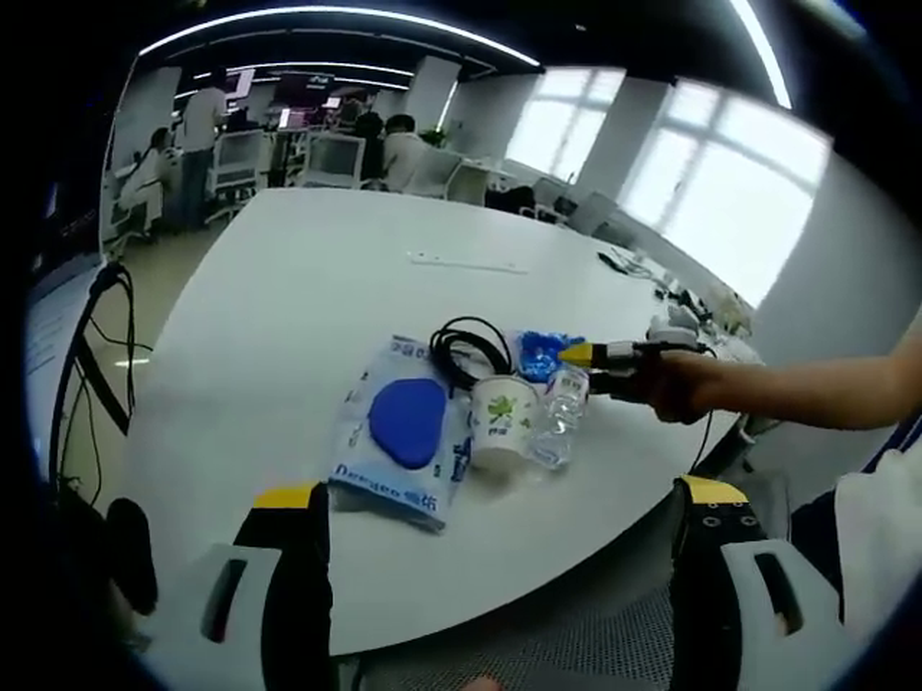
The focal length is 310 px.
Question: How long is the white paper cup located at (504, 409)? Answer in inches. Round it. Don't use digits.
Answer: four inches

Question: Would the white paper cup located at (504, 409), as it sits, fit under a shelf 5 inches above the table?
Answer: yes

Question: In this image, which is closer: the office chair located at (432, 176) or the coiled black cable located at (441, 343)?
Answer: the coiled black cable

